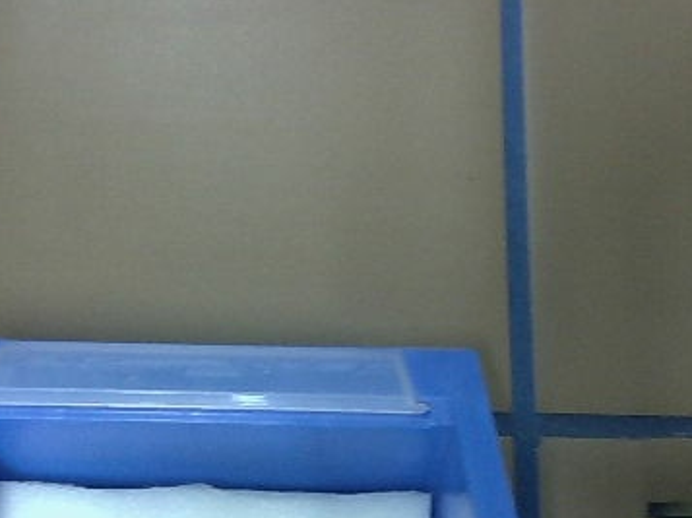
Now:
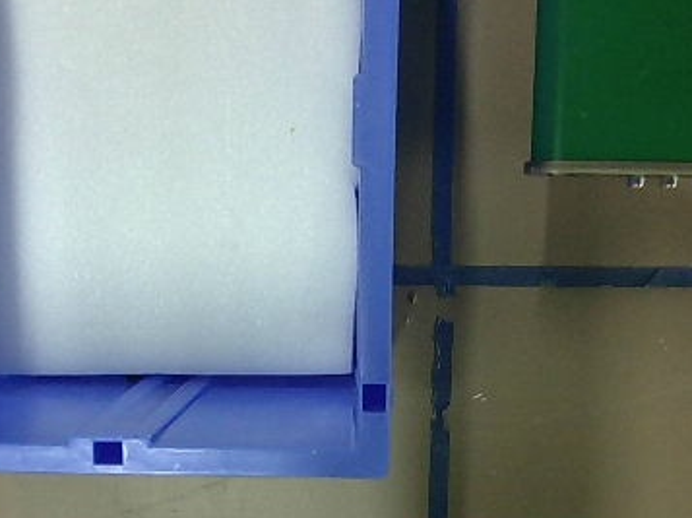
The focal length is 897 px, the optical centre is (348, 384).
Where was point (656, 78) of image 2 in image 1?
out of view
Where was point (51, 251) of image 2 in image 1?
out of view
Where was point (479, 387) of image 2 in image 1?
out of view
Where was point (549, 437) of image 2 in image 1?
out of view
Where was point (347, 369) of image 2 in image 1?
out of view
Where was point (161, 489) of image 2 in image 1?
out of view
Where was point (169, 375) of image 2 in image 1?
out of view
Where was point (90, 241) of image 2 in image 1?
out of view
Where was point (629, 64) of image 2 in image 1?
out of view
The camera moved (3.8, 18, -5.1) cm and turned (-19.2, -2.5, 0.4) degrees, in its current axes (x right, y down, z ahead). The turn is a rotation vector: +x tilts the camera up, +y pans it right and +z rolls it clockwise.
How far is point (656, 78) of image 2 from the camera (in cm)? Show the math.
Same point in image 1: out of view, so can't triangulate
Depth ≈ 35.7 cm
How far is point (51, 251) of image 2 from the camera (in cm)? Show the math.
Same point in image 1: out of view, so can't triangulate
Depth ≈ 41.4 cm
